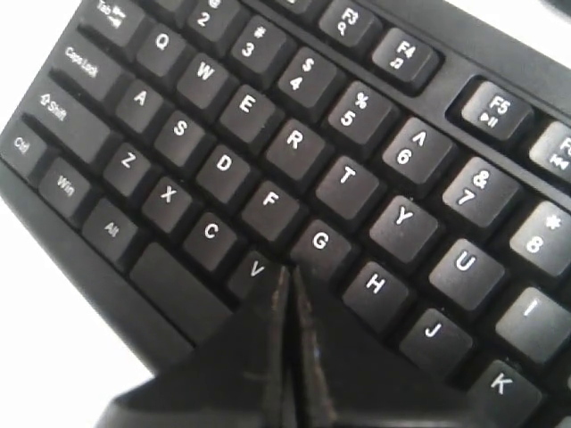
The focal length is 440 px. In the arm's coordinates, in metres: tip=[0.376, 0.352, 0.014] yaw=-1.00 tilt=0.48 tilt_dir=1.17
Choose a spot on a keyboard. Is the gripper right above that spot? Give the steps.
Keyboard: pixel (193, 143)
Where the gripper would land: (296, 314)
Gap right in the picture ~ -0.035 m
Gap up in the picture ~ 0.050 m
Picture right, in the arm's axes = (cos(yaw), sin(yaw)) = (cos(-1.00), sin(-1.00)) = (0.540, -0.841)
Picture up, in the arm's axes = (-sin(yaw), cos(yaw)) = (0.841, 0.540)
Move = gap right * picture right + gap up * picture up = -0.035 * (0.540, -0.841) + 0.050 * (0.841, 0.540) = (0.023, 0.056) m
New position = tip + move = (0.376, 0.352) + (0.023, 0.056) = (0.399, 0.408) m
Distance to move = sqrt(0.023**2 + 0.056**2) = 0.061 m
Lined up (within 0.02 m)? 0.061 >= 0.02, so no
